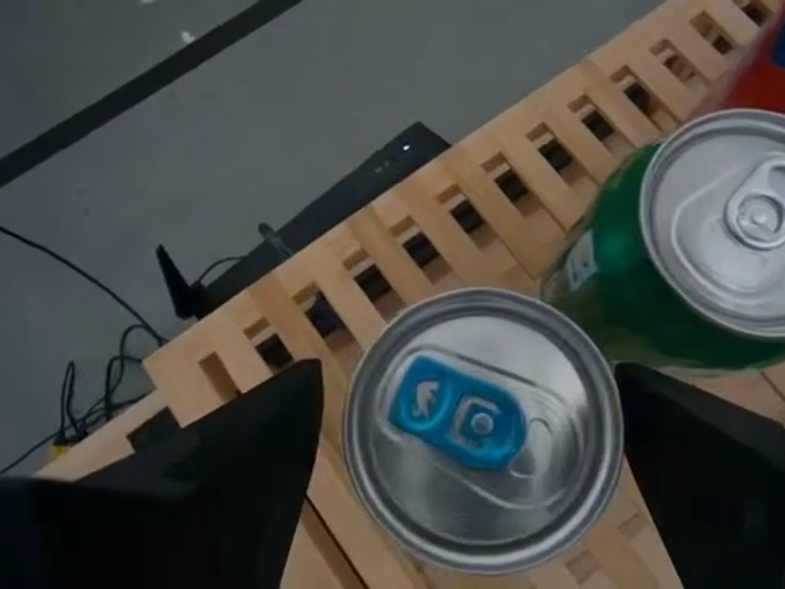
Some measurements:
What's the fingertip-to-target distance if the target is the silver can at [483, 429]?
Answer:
1.5 cm.
